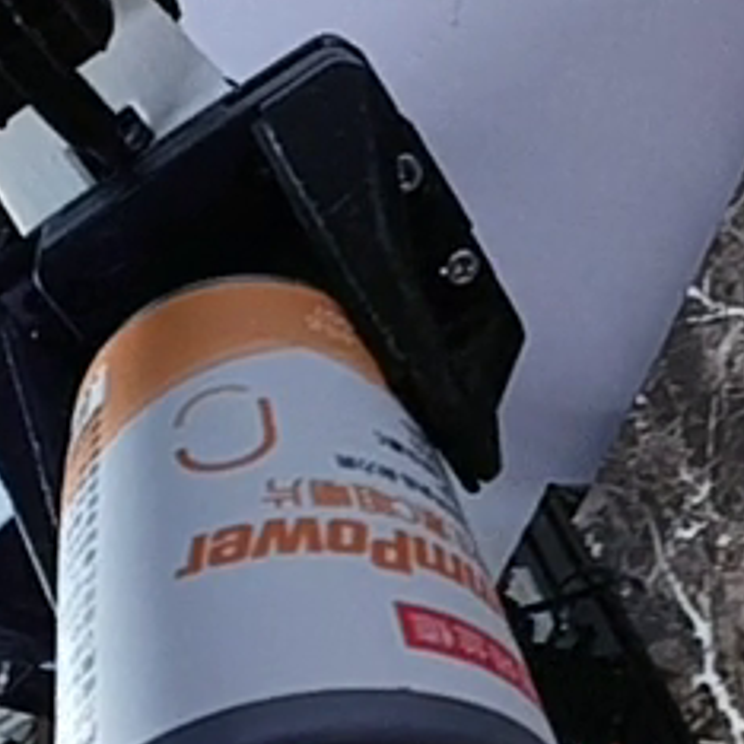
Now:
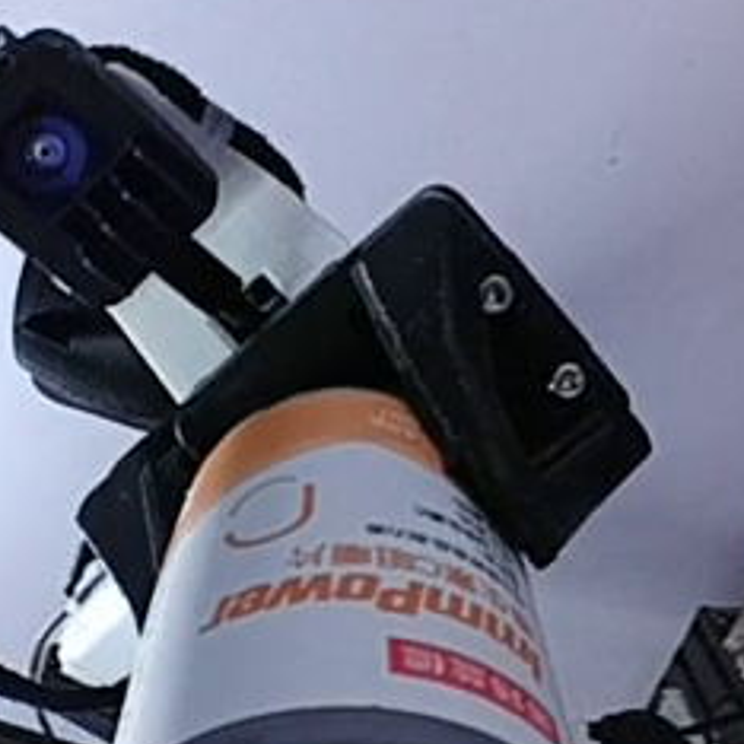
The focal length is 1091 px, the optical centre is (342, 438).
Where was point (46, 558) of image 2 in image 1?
out of view
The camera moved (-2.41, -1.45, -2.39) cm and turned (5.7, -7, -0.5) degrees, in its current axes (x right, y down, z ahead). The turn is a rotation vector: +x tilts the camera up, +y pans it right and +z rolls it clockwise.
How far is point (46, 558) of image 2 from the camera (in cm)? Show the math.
In image 1: out of view, so can't triangulate
Depth by eye ≈ 79.3 cm
